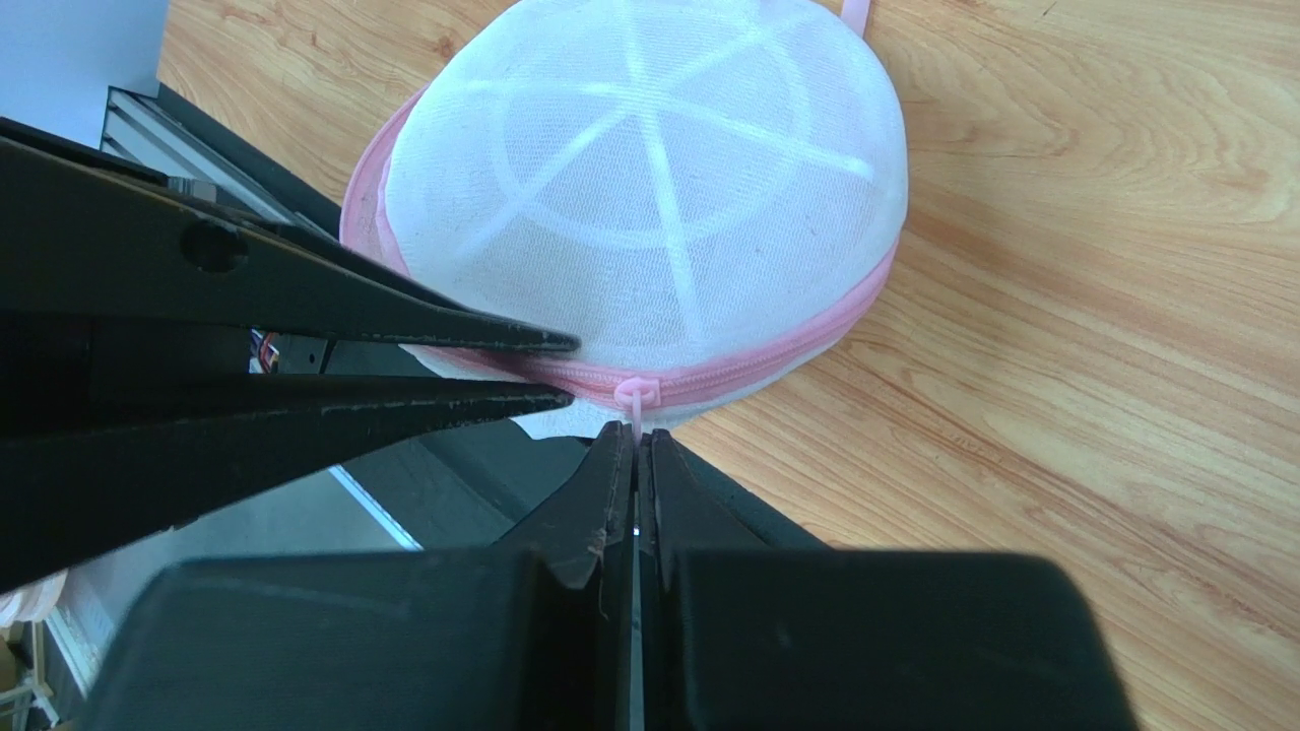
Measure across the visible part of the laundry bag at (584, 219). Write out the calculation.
Physical size ~ 15.7 cm
Endpoints: (341, 219), (904, 219)
Apparent size = 904 - 341 = 563 px
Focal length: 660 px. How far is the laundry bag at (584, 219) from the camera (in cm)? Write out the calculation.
Depth = focal length * physical size / apparent size = 660 * 15.7 / 563 = 18.4 cm
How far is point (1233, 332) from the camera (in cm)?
19.2
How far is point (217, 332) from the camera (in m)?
0.106
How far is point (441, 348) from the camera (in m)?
0.144
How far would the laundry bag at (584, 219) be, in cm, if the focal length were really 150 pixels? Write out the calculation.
Depth = focal length * physical size / apparent size = 150 * 15.7 / 563 = 4.2 cm
